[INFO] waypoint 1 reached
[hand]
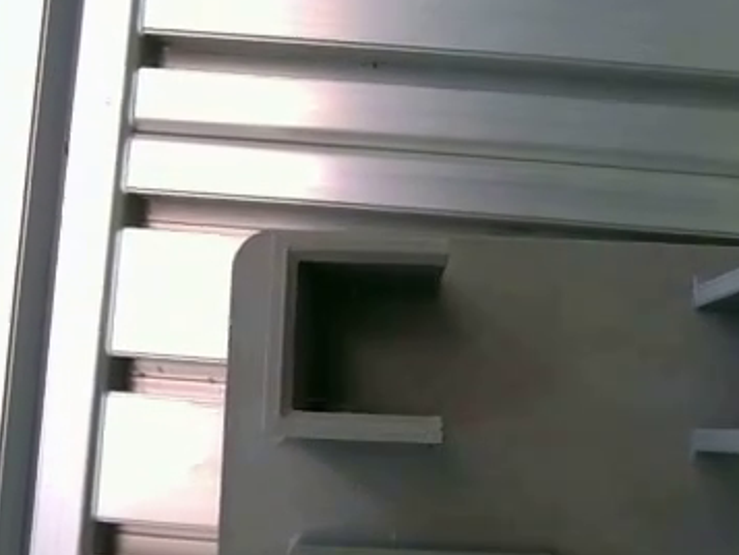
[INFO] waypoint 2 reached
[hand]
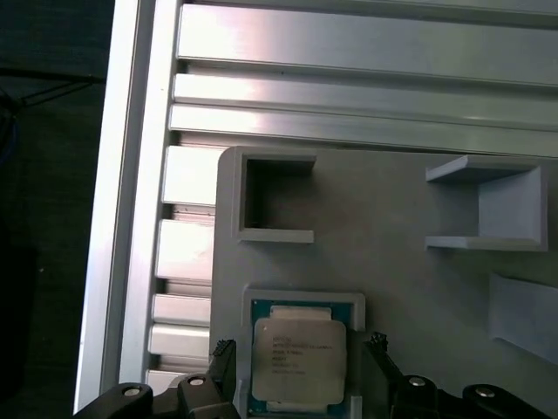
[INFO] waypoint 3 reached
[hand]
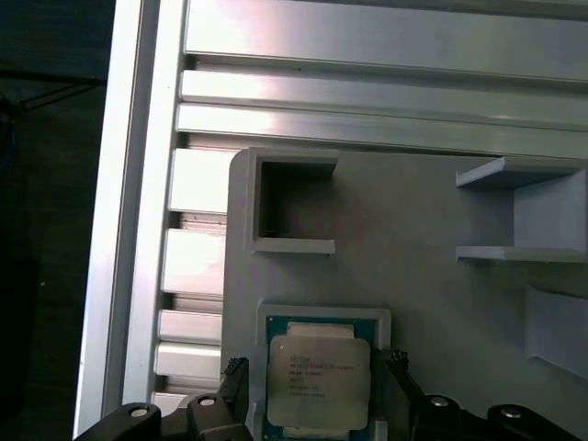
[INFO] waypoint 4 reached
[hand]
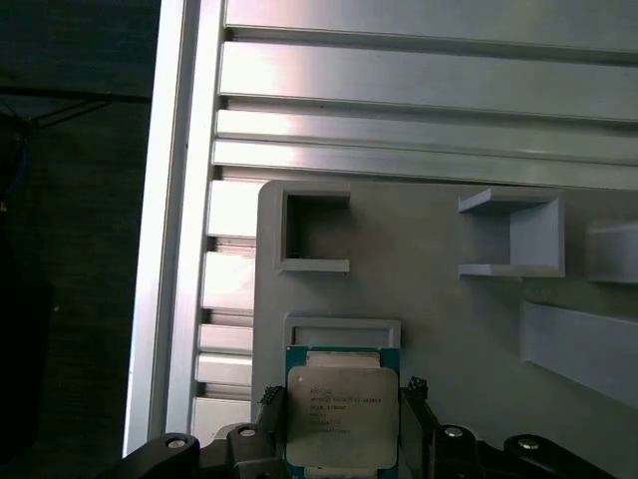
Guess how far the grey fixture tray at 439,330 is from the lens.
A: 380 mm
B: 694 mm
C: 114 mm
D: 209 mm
D
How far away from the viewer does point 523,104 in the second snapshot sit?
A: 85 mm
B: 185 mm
B
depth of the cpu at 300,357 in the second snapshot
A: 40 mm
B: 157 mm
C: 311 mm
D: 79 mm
B
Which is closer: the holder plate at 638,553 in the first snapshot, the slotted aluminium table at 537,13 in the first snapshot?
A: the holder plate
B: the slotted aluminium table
A
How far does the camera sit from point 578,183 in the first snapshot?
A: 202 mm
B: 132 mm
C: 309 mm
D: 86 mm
A
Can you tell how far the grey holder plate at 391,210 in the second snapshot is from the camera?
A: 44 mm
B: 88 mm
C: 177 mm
C
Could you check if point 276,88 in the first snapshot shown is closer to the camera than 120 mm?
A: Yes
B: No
B
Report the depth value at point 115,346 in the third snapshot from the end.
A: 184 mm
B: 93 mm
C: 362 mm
A
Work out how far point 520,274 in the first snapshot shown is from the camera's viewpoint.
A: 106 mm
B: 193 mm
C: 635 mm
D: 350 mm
B
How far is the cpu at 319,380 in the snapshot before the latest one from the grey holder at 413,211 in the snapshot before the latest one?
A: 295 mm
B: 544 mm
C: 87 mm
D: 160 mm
C
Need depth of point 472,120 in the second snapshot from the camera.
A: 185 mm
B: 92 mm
A
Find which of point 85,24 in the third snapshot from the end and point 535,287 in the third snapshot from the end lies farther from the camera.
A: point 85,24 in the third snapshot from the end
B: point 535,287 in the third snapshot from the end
A
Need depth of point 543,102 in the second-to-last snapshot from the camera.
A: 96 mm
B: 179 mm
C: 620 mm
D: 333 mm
B
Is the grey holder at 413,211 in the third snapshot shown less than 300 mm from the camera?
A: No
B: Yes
B
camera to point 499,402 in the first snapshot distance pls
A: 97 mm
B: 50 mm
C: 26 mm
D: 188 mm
D
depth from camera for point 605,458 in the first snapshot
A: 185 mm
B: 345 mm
A
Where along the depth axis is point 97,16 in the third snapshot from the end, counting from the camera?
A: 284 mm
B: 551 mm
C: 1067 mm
C
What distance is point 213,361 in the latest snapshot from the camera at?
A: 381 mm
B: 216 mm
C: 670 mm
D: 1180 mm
B
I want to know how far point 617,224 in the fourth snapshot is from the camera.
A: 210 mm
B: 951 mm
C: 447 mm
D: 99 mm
A
